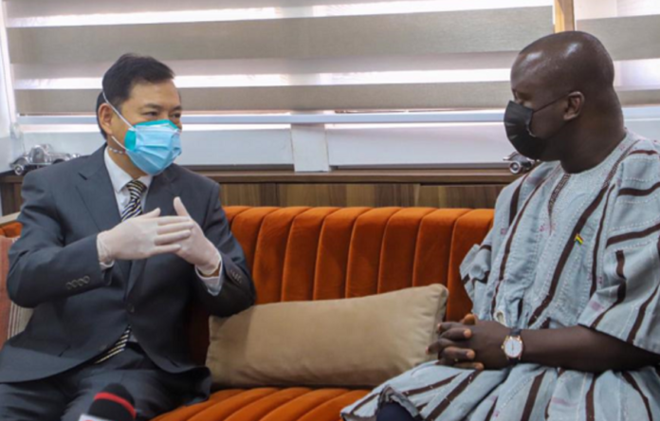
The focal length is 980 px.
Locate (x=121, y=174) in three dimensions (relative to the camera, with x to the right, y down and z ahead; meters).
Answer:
(-0.64, -0.11, 3.01)

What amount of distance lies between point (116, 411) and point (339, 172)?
2.21 metres

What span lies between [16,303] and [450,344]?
1311mm

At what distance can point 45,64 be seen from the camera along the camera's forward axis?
13.9ft

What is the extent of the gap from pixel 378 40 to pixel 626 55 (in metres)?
0.89

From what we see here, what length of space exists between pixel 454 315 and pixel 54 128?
2.21 metres

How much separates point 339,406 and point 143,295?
679 millimetres

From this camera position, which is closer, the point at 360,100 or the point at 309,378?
the point at 309,378

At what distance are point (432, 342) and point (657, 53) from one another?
1335 mm

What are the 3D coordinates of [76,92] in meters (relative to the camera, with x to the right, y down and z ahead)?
(-1.08, -0.50, 4.17)

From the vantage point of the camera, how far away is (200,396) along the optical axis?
294 centimetres

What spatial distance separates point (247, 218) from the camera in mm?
3273

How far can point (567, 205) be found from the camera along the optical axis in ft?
7.67

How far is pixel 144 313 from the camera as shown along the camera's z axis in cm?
291

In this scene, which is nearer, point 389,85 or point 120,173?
point 120,173

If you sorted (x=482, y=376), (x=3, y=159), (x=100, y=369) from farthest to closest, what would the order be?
(x=3, y=159) > (x=100, y=369) > (x=482, y=376)

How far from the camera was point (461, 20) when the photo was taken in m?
3.51

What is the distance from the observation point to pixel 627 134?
2342 mm

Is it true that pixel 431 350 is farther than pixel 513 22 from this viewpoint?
No

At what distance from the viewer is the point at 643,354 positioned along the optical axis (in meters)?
2.17

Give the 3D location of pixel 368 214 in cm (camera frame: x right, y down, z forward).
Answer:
(12, 1, 313)

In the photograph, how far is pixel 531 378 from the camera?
2.23 metres

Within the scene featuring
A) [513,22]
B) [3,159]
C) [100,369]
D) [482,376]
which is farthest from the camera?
[3,159]
